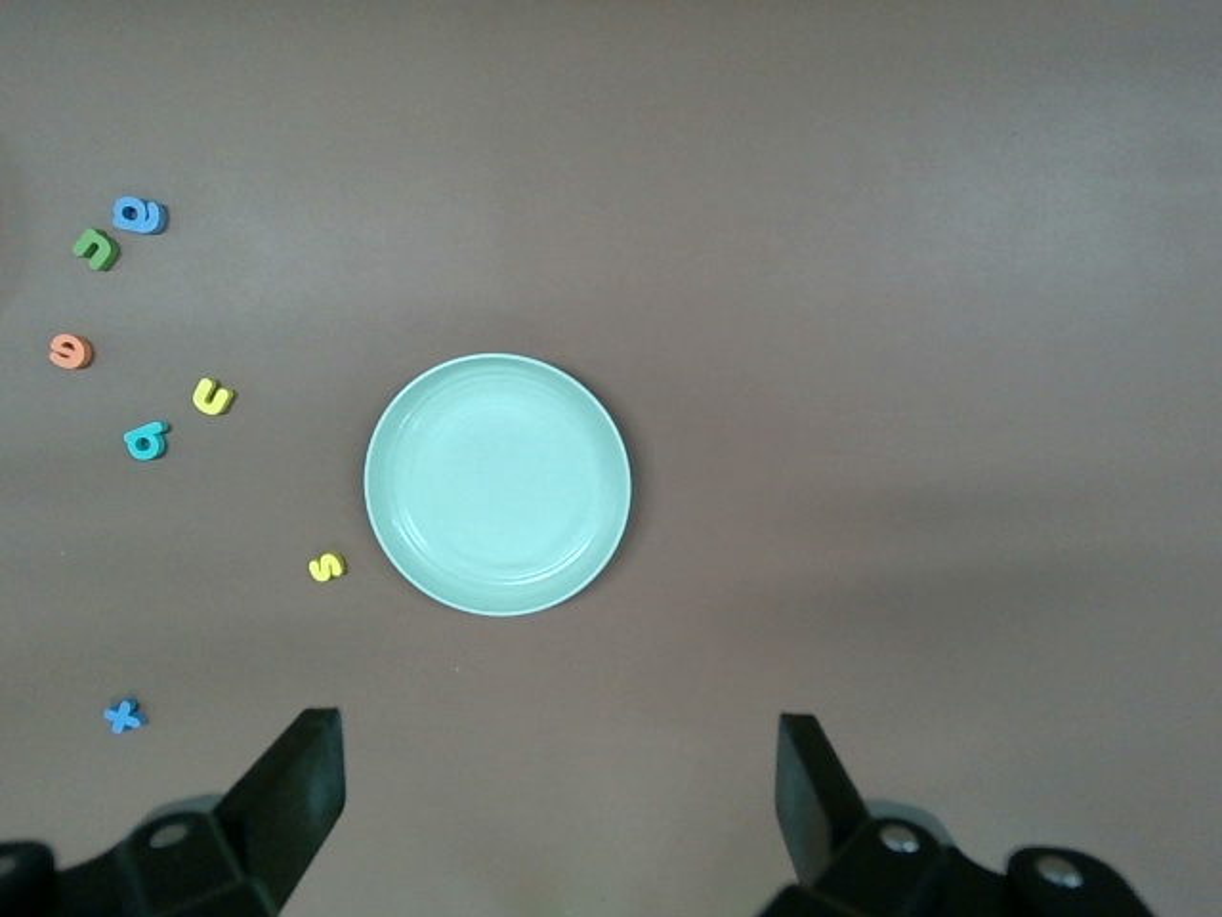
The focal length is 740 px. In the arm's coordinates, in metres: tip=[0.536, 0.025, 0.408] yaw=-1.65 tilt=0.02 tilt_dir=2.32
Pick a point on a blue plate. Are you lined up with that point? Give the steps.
Blue plate: at (499, 482)
Going straight down, the gripper lands at: (604, 470)
Offset right in the image ≈ -0.080 m
Offset up in the image ≈ -0.010 m
Image right, in the arm's axes = (cos(yaw), sin(yaw)) = (cos(-1.65), sin(-1.65)) = (-0.079, -0.997)
Image up, in the arm's axes = (-sin(yaw), cos(yaw)) = (0.997, -0.079)
Move = offset right × image right + offset up × image up = -0.080 × (-0.079, -0.997) + (-0.010) × (0.997, -0.079) = (-0.004, 0.081) m
Goal = tip + move = (0.536, 0.025) + (-0.004, 0.081) = (0.532, 0.106) m
Length of the move = √((-0.004)² + 0.081²) = 0.081 m
Lined up (within 0.02 m)? 0.081 ≥ 0.02, so no
